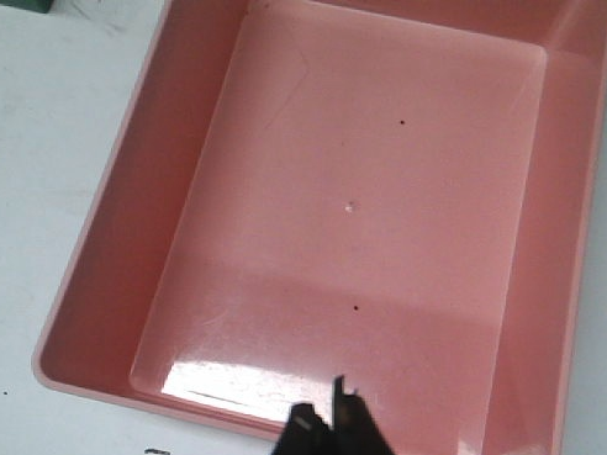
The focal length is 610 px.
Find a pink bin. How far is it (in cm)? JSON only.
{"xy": [344, 190], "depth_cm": 41.1}
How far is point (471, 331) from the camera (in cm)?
38.3
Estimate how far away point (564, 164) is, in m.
0.335
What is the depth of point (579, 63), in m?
0.351
